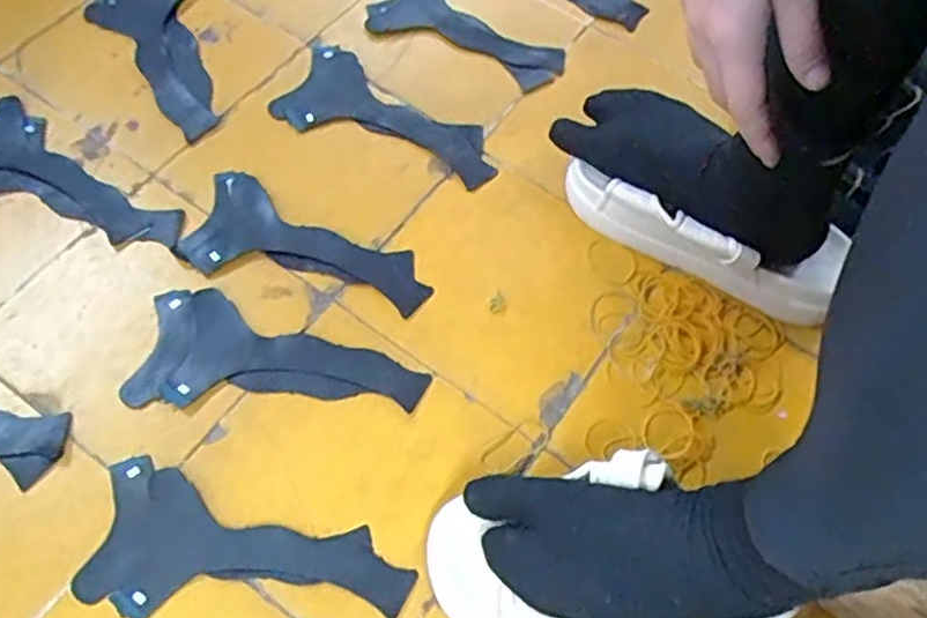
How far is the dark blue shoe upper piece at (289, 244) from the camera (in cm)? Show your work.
Endpoints: (214, 195), (428, 299)
Physical size ~ 19.7 cm
Size in pixels = sqrt((428 - 214)**2 + (299 - 195)**2) = 238 px
Focal length ~ 750 px
Distance = focal length * physical size / size in pixels = 750 * 19.7 / 238 = 62.1 cm
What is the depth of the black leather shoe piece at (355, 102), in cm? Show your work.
Endpoints: (304, 80), (490, 180)
Physical size ~ 19.3 cm
Size in pixels = sqrt((490 - 304)**2 + (180 - 80)**2) = 211 px
Distance = focal length * physical size / size in pixels = 750 * 19.3 / 211 = 68.6 cm
